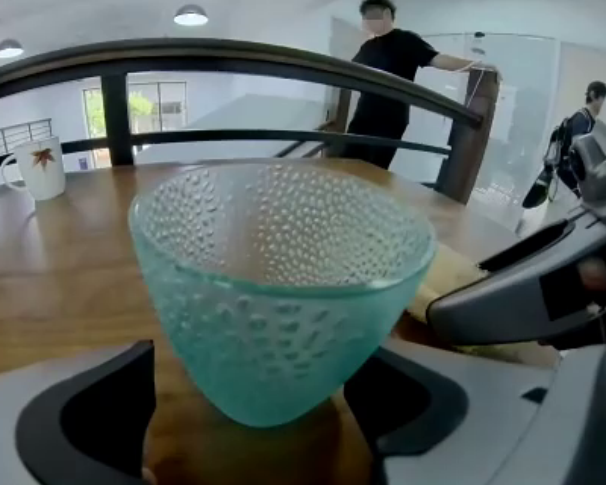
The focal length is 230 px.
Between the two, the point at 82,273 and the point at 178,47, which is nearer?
the point at 82,273

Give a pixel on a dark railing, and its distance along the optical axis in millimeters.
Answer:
(215,61), 418 millimeters

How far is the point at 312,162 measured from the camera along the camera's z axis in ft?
1.838

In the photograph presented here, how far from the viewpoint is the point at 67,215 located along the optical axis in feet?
0.637

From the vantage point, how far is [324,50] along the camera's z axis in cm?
268.5

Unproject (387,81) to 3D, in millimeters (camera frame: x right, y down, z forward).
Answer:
(300, -520, 661)

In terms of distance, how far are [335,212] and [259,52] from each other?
56.4 cm

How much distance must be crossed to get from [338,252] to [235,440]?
0.105 metres

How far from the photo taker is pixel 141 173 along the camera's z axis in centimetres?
35.2

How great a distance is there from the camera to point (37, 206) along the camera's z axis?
7.59 inches

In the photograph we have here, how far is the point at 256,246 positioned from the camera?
4.86 inches

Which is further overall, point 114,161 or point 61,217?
point 114,161

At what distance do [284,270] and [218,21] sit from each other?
523.8cm

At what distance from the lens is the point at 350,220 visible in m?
0.120

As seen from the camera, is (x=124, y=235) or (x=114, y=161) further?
(x=114, y=161)

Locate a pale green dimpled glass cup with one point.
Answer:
[276,282]

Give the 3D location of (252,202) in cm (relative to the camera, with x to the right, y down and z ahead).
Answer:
(-2.7, -2.2, 11.9)

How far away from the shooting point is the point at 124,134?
0.398 m

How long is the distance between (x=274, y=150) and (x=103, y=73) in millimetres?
1770
